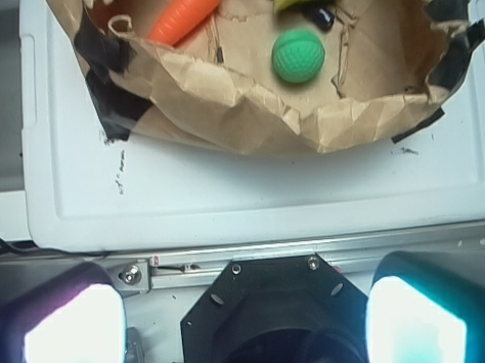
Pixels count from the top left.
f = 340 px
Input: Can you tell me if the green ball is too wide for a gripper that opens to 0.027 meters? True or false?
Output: True.
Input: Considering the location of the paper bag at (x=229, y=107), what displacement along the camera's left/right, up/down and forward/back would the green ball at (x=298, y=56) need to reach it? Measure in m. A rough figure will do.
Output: 0.05 meters left; 0.05 meters down; 0.07 meters back.
